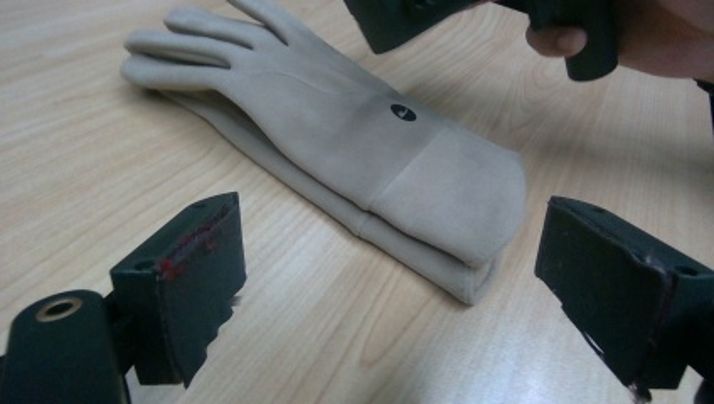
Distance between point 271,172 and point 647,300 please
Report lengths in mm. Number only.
162
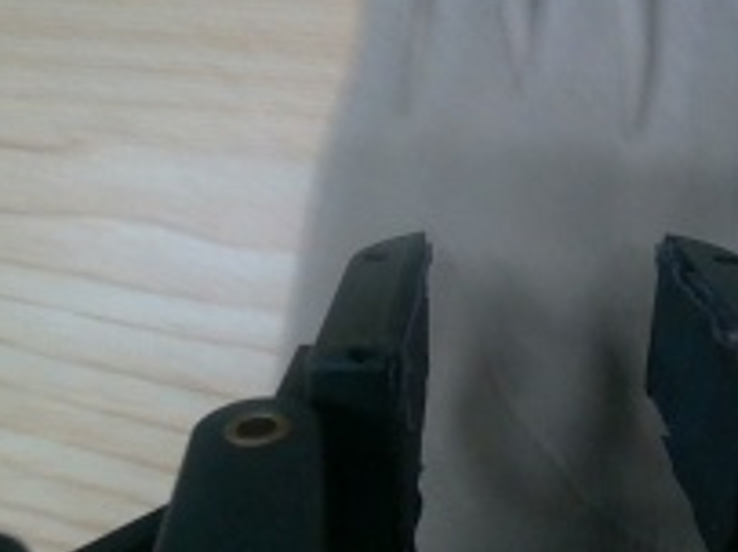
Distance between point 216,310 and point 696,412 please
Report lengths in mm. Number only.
91
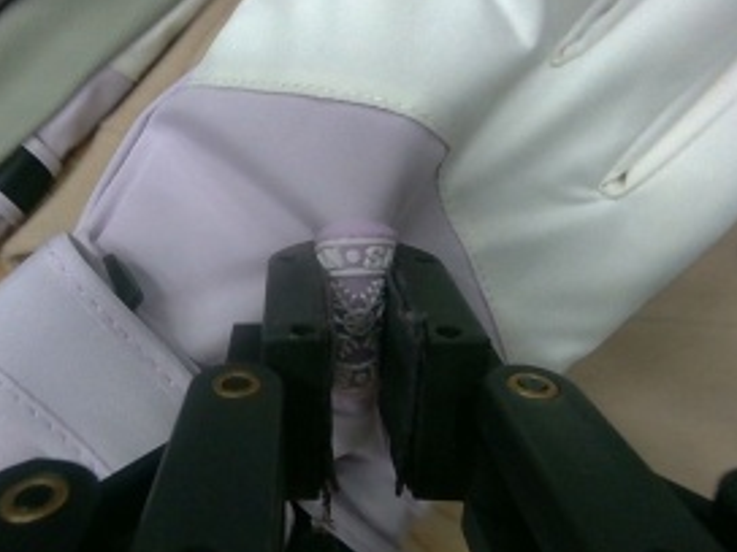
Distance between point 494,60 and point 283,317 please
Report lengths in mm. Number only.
48
